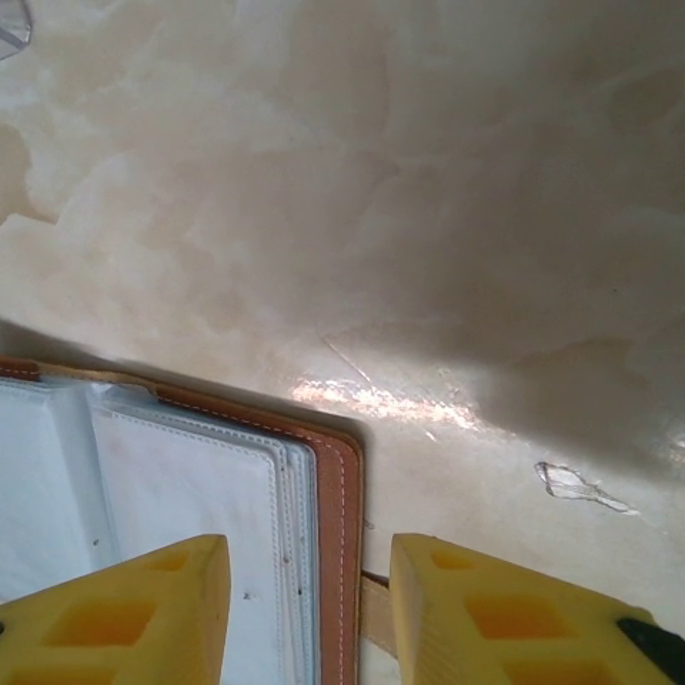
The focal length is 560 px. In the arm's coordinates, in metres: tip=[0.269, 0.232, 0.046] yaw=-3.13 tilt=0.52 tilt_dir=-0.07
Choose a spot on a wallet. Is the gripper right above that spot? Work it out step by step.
Wallet: at (64, 471)
Going straight down, the gripper lands at: (392, 450)
Gap right in the picture: about -0.095 m
Gap up in the picture: about -0.030 m
Picture right, in the arm's axes = (cos(yaw), sin(yaw)) = (cos(-3.13), sin(-3.13)) = (-1.000, -0.012)
Picture up, in the arm's axes = (-sin(yaw), cos(yaw)) = (0.012, -1.000)
Move = gap right * picture right + gap up * picture up = -0.095 * (-1.000, -0.012) + (-0.030) * (0.012, -1.000) = (0.095, 0.031) m
Target = tip + move = (0.269, 0.232) + (0.095, 0.031) = (0.364, 0.263) m
Length of the move = sqrt(0.095^2 + 0.031^2) = 0.100 m
Lined up (within 0.02 m)? 0.100 >= 0.02, so no
